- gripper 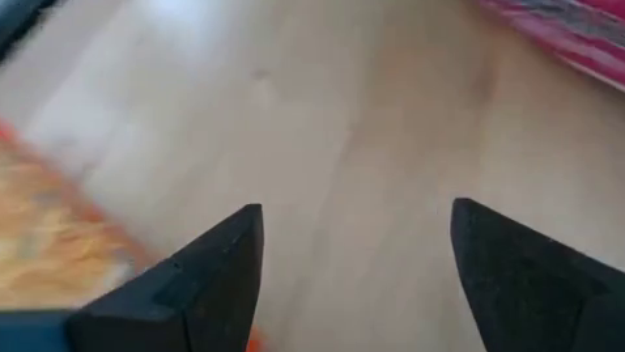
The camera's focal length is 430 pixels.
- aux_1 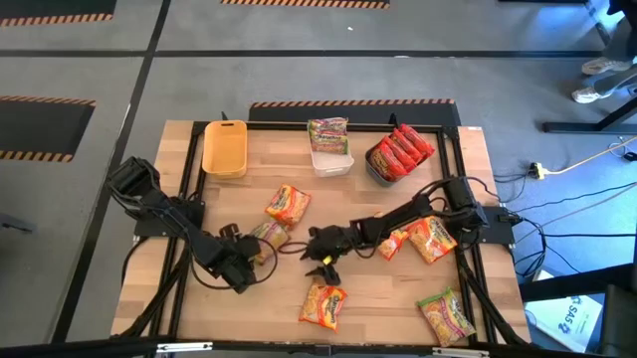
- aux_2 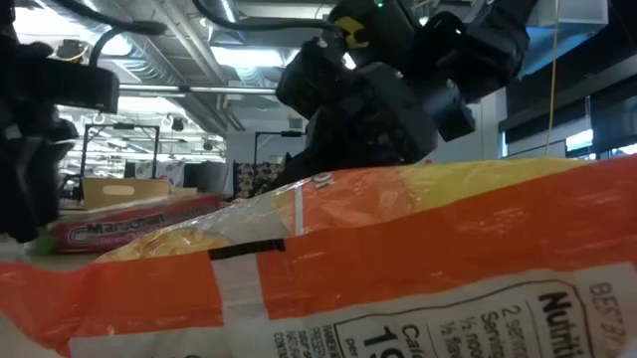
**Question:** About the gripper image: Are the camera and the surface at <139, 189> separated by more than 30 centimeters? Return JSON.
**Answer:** {"value": false}

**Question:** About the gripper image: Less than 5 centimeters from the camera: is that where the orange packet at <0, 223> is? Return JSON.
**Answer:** {"value": false}

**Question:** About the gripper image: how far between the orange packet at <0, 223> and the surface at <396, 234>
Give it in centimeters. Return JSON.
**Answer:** {"value_cm": 11.2}

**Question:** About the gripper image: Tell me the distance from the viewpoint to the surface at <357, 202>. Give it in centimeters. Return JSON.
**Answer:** {"value_cm": 13.5}

